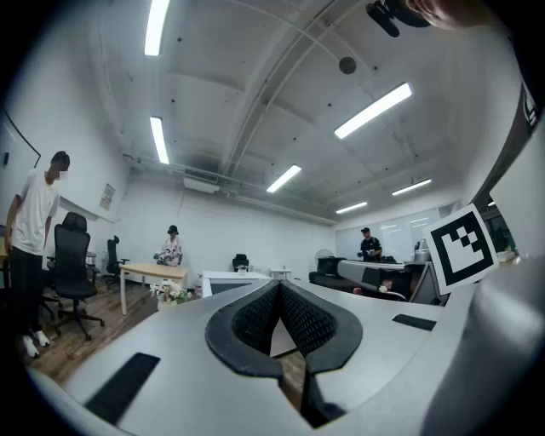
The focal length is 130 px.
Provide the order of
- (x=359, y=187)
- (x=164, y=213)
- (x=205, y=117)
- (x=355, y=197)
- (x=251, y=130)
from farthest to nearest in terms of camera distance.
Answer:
(x=355, y=197), (x=359, y=187), (x=164, y=213), (x=251, y=130), (x=205, y=117)

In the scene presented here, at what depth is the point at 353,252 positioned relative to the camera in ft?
15.942

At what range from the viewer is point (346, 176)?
3891mm

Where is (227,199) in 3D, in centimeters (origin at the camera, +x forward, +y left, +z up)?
(398.4, 153.2, 59.0)

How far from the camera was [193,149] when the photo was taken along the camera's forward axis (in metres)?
2.671

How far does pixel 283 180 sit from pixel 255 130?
47.94 inches

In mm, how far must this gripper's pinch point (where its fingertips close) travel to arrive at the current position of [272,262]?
4361

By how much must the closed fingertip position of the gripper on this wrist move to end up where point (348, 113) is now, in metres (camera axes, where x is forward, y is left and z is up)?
(1.768, -1.402, 2.066)

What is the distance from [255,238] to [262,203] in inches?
45.64

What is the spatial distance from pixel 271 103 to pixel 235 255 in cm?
378.7

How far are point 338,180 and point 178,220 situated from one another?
16.989 feet

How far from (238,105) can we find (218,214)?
291.2cm

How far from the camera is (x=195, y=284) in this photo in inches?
116.44

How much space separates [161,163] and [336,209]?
6.907 meters

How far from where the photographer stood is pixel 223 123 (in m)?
2.136

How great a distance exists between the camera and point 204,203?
11.793 ft

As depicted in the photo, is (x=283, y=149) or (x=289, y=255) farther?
(x=289, y=255)

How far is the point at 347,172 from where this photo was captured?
3.662m

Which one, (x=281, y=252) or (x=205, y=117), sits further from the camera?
(x=281, y=252)

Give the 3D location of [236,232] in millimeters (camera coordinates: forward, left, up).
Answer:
(3890, 1213, -438)

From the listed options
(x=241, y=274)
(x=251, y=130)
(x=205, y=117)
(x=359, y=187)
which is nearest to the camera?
(x=241, y=274)

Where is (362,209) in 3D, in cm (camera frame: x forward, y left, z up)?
(503.6, -381.2, 35.6)

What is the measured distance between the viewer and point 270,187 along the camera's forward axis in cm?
326.0

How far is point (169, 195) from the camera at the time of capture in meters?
3.111

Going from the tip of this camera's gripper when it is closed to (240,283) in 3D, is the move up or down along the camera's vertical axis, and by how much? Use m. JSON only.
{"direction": "down", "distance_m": 0.369}

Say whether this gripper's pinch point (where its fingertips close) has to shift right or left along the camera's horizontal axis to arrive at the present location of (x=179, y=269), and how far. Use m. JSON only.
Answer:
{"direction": "left", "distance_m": 1.798}
